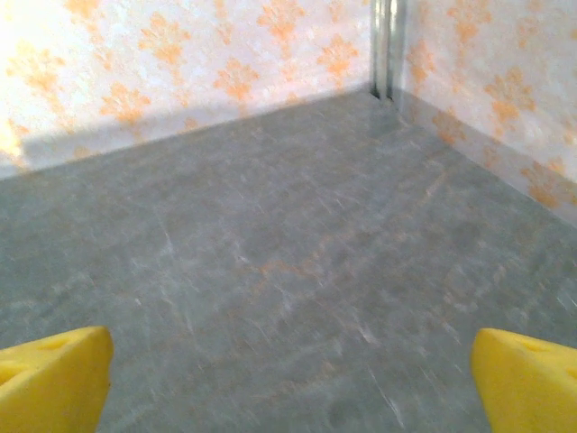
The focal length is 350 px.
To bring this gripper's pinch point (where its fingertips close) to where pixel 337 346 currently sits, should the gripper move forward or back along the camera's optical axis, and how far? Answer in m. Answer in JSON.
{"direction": "forward", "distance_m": 0.098}

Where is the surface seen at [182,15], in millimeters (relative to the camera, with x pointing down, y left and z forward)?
(-226, 125, 399)

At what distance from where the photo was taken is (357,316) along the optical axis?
0.672 ft

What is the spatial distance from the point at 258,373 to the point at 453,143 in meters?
0.366

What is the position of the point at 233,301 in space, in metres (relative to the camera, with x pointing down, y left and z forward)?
(0.056, 0.038, 0.224)

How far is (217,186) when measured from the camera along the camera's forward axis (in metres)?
0.330

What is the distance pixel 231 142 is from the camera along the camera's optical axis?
39.7 cm

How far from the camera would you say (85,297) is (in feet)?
0.790

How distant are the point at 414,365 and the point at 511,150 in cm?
27.2

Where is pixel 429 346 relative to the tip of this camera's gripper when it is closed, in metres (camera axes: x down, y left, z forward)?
(0.035, -0.072, 0.092)

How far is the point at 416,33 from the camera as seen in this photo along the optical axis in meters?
0.434

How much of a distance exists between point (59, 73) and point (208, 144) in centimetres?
18.5

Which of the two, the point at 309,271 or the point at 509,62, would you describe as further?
the point at 509,62

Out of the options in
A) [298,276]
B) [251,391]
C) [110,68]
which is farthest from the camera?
[110,68]

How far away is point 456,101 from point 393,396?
0.350 m

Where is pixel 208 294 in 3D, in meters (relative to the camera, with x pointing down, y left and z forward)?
(0.053, 0.055, 0.230)

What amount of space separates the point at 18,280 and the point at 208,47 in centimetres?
31.8

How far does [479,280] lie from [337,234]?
3.79 inches

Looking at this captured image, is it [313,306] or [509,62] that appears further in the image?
[509,62]

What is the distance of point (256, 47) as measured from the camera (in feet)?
1.452

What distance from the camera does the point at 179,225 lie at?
291 millimetres

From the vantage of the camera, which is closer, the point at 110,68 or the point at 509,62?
the point at 509,62

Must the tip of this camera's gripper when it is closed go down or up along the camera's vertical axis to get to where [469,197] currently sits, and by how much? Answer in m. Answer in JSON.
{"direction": "up", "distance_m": 0.048}

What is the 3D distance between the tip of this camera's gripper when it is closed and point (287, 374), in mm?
102

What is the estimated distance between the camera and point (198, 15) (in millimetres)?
404

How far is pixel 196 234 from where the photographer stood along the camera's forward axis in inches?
11.03

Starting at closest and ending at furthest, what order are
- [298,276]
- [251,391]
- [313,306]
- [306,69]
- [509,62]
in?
[251,391], [313,306], [298,276], [509,62], [306,69]
